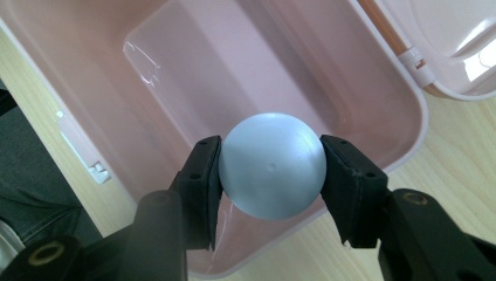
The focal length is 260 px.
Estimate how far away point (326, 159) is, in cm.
9.3
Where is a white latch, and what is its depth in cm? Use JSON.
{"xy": [80, 143], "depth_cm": 14.0}
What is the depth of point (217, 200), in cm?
8.7
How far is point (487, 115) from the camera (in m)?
0.24
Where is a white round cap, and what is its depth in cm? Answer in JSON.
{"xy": [273, 155], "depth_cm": 8.9}
